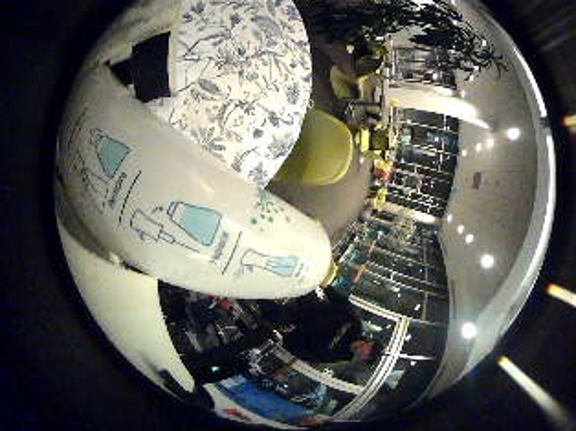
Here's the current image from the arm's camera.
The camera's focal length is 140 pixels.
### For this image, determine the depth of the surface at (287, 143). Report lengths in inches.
16.7 in

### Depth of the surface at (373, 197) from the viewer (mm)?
3954 mm

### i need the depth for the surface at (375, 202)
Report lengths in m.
3.991 m

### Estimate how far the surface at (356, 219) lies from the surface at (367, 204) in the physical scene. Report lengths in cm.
66.8 cm

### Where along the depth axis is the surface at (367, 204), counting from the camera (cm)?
412.7 cm

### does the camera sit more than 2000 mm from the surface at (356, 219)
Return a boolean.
True

